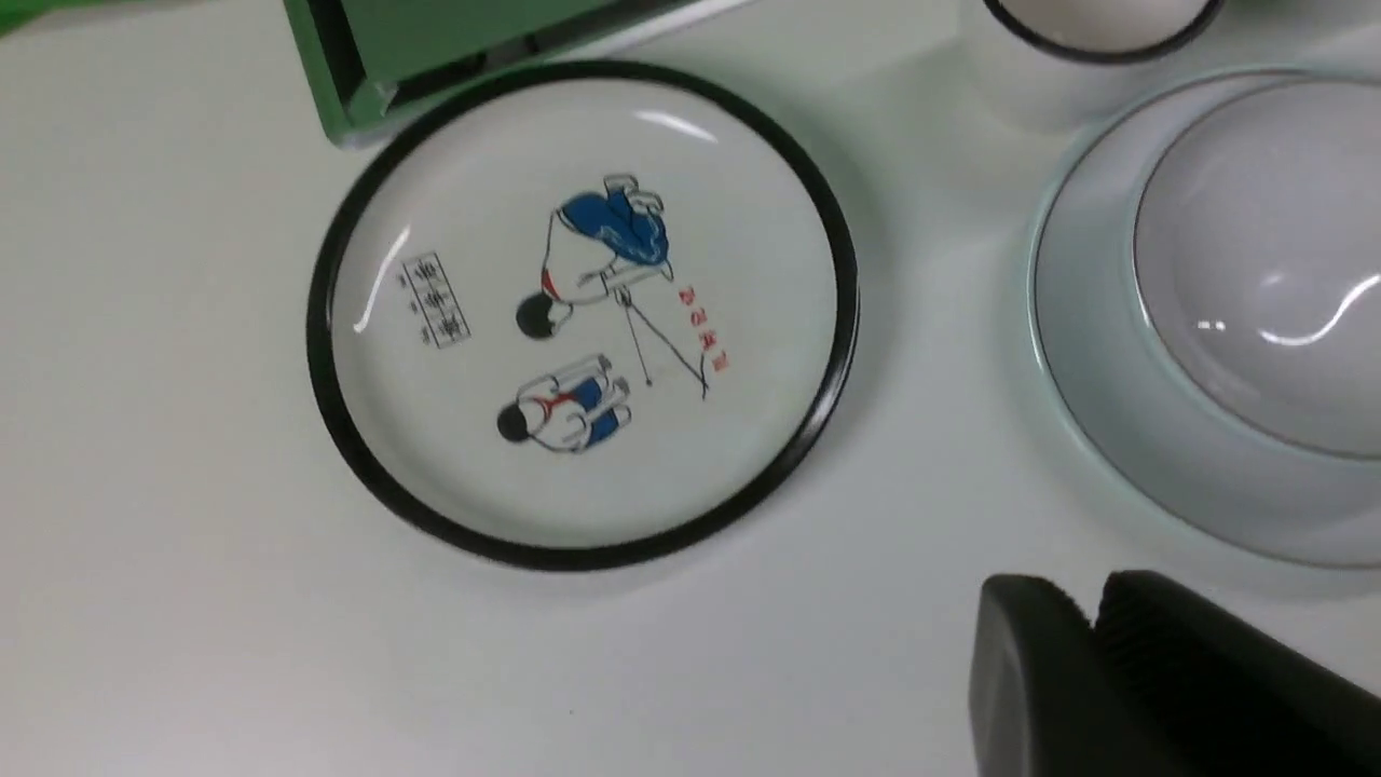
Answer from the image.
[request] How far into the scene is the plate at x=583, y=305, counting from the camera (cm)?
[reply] about 34.7 cm
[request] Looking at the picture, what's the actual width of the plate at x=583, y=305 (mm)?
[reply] about 186 mm
